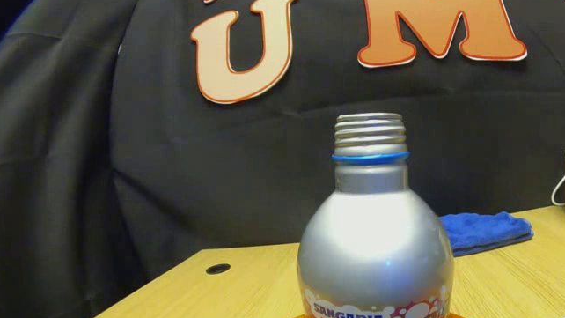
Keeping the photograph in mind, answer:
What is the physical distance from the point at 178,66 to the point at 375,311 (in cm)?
68.5

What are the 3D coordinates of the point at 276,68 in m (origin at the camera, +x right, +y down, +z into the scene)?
(-0.021, -0.199, 0.526)

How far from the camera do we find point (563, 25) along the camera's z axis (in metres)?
0.34

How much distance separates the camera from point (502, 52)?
39.7cm

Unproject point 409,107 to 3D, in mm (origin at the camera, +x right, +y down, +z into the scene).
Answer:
(223, -114, 468)

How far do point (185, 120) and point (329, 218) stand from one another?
55.8cm

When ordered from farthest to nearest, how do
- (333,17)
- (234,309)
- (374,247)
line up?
1. (333,17)
2. (234,309)
3. (374,247)

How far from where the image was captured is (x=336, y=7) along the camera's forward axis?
476 mm

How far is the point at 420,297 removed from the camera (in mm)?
75

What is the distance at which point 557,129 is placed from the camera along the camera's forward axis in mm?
389

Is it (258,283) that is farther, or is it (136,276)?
(136,276)

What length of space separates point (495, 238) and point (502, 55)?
40.7cm

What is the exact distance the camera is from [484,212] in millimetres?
455

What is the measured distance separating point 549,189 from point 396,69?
46.0cm

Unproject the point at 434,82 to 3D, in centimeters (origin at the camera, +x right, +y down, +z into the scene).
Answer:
(26.5, -17.2, 45.0)

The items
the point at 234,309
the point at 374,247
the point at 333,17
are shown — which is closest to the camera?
the point at 374,247

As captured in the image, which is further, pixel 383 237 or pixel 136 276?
pixel 136 276

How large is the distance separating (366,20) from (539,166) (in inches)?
19.80

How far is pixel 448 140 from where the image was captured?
18.00 inches

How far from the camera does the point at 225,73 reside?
562 millimetres

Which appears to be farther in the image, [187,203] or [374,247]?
[187,203]

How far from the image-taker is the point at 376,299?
7.6 centimetres

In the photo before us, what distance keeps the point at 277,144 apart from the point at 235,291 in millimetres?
304
